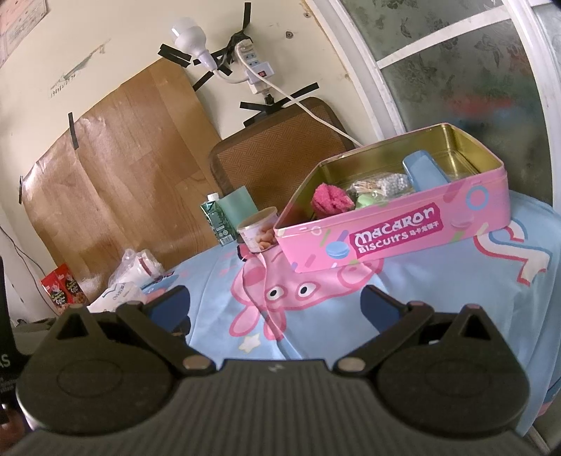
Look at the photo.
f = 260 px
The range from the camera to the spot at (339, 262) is 31 cm.
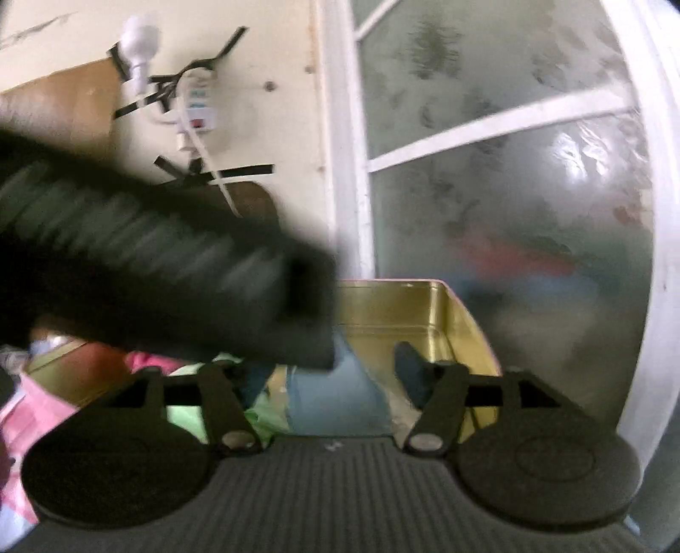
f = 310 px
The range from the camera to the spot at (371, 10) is 43 cm.
